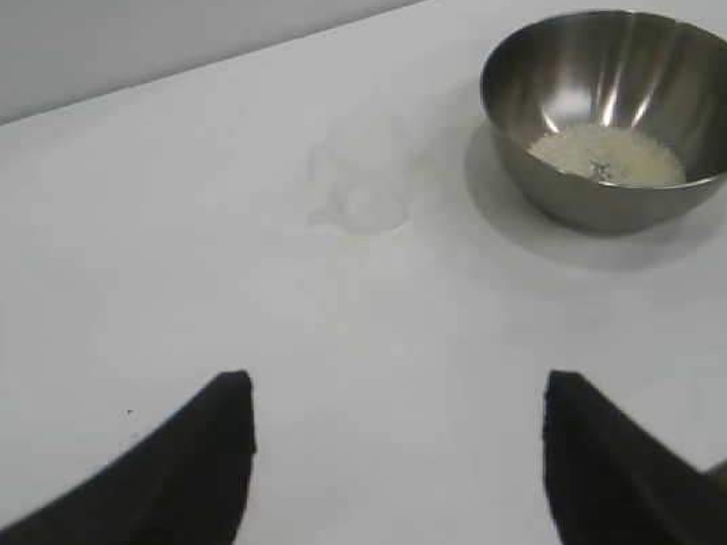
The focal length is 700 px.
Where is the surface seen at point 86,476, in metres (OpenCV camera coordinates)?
(-0.166, 0.122, 0.438)

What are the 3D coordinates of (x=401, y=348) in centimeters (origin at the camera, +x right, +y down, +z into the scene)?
(2.6, 5.2, 47.9)

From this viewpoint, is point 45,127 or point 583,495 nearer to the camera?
point 583,495

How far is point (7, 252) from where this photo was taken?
558mm

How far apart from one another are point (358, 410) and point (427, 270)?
0.408ft

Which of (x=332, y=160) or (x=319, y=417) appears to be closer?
(x=319, y=417)

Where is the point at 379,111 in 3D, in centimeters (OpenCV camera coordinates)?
(1.5, -14.7, 64.0)

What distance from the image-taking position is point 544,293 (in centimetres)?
50.0

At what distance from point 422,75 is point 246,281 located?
280mm

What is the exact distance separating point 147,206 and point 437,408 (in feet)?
0.959

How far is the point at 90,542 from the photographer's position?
73 millimetres

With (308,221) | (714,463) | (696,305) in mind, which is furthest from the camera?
(308,221)

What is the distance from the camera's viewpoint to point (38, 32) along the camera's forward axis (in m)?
0.628

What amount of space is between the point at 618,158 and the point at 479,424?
27.2cm

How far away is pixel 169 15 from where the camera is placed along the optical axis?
2.192 ft

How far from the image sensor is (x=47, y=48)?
2.106ft

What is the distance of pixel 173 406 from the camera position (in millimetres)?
463

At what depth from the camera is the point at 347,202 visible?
0.570 meters

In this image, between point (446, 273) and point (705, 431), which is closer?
point (705, 431)

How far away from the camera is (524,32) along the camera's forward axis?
562mm

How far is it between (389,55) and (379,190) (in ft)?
0.612

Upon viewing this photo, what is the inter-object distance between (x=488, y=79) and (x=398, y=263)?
159 mm

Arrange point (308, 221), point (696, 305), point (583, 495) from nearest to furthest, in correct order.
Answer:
point (583, 495) < point (696, 305) < point (308, 221)
